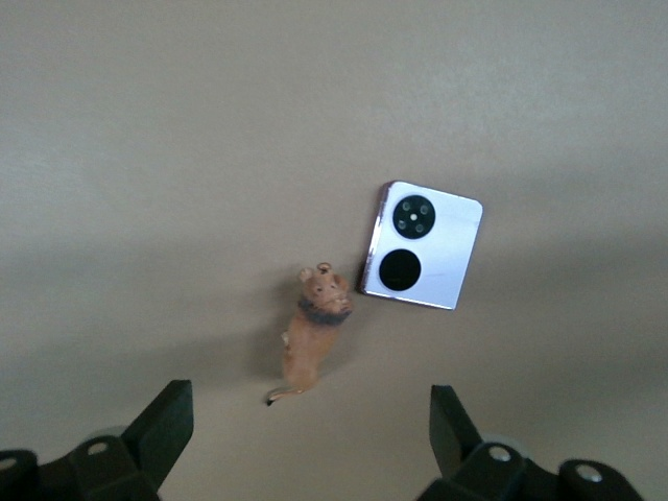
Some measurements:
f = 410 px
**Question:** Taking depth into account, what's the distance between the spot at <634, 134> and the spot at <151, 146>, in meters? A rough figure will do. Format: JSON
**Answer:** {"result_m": 0.36}

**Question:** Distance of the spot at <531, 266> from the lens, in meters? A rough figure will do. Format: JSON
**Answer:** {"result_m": 0.33}

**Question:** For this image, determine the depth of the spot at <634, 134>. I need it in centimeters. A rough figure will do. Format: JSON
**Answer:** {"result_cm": 32}

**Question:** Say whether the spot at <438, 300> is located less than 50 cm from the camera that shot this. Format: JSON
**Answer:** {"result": true}

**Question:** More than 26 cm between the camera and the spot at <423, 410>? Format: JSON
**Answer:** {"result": true}

